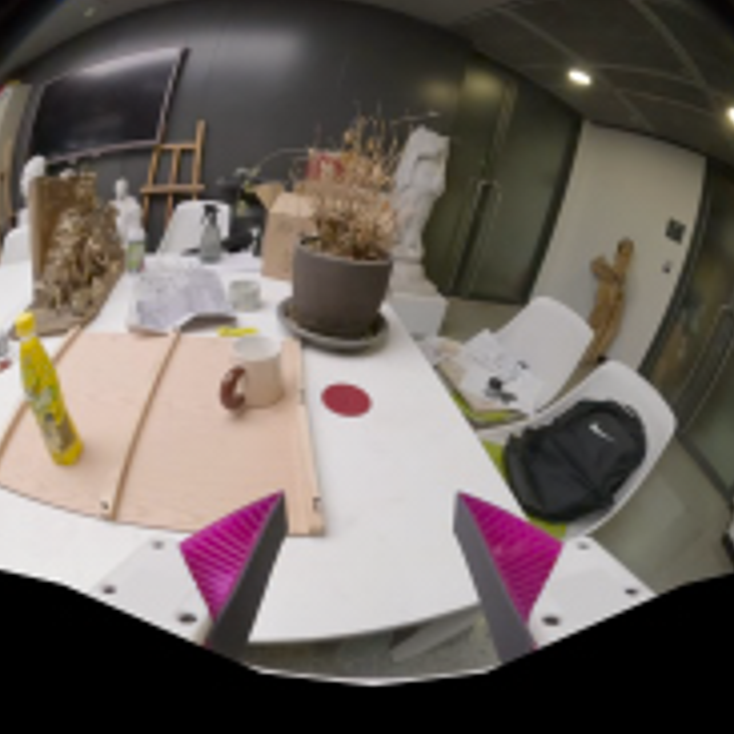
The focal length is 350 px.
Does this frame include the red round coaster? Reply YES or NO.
YES.
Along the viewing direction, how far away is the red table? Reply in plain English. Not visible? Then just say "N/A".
N/A
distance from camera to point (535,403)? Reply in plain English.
Maybe 125.9 centimetres.
